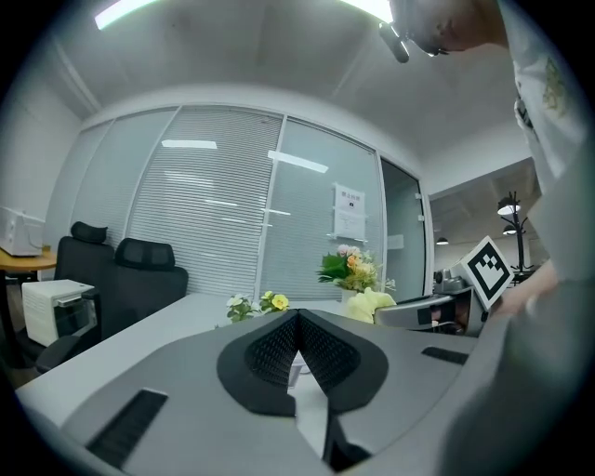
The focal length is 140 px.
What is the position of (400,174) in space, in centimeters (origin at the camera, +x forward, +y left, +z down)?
(162.9, -144.4, -92.1)

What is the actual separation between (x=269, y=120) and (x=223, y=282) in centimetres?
147.5

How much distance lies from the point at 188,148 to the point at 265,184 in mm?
766

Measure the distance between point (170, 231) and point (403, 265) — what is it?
8.463 ft

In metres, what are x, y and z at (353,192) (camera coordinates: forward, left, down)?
(1.217, -0.514, -0.430)

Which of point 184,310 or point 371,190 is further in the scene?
point 371,190

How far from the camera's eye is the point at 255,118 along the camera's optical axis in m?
1.069

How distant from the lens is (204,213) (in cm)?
85.8

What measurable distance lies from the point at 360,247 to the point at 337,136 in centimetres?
120.3

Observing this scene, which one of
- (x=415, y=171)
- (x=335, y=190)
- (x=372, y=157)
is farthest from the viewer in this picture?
(x=415, y=171)

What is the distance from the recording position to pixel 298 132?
45.82 inches

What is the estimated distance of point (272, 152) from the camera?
1060 mm

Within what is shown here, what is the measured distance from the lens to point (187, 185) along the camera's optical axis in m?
0.842

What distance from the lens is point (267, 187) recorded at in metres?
1.007

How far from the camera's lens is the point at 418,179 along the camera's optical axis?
1.656 meters

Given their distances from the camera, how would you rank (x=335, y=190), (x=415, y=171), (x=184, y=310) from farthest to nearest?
(x=415, y=171)
(x=335, y=190)
(x=184, y=310)

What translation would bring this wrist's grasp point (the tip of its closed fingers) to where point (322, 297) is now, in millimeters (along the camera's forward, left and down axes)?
(902, -173, 388)

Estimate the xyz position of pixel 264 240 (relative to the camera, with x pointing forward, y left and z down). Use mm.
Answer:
(951, 234, 9)

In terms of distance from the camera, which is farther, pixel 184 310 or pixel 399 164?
pixel 399 164

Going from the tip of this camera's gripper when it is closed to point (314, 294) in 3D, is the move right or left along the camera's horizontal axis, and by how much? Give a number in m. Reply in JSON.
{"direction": "right", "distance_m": 0.114}

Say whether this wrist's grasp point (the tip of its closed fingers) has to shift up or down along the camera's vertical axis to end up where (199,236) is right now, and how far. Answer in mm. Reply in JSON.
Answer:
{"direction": "up", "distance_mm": 70}

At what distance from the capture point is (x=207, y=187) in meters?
0.885

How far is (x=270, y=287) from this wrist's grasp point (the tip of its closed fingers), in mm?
887

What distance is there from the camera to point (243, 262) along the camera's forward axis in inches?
35.24

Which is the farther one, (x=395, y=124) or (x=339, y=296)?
(x=395, y=124)

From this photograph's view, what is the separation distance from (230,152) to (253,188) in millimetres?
395

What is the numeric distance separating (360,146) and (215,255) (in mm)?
1802
